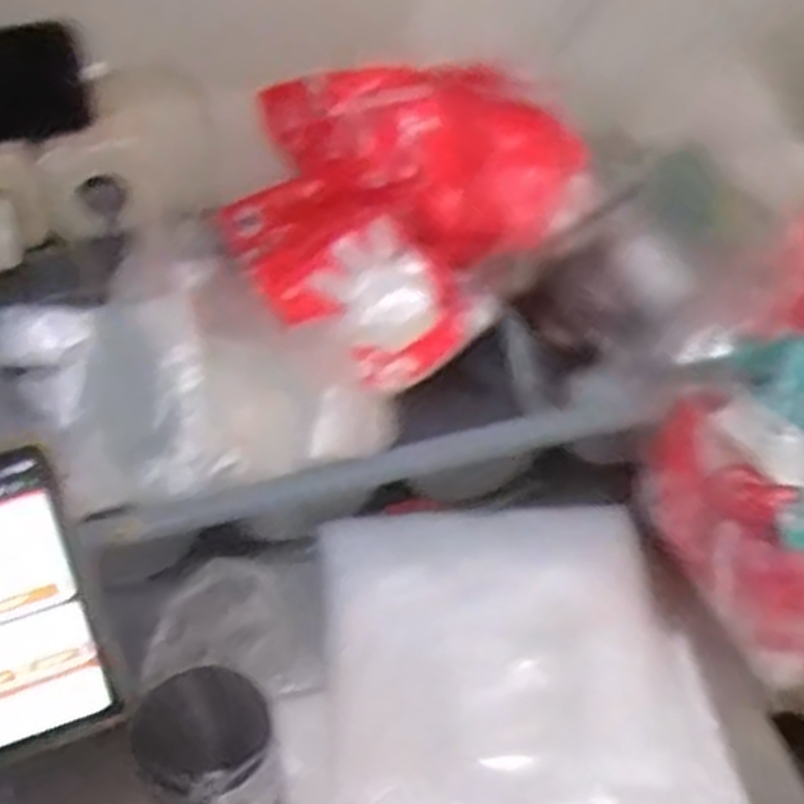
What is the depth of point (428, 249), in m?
0.803
